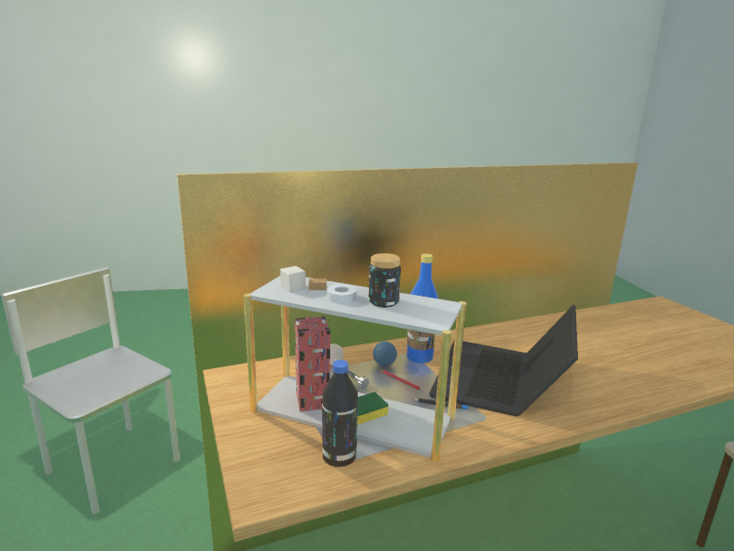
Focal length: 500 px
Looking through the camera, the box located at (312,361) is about one hundred eleven centimetres away.
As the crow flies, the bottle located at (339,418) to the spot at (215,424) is thirty-three centimetres.
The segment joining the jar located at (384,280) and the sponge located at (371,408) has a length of thirty-one centimetres.
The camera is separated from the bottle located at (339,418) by ninety-six centimetres.
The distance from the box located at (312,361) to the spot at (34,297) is one hundred fifty-two centimetres.
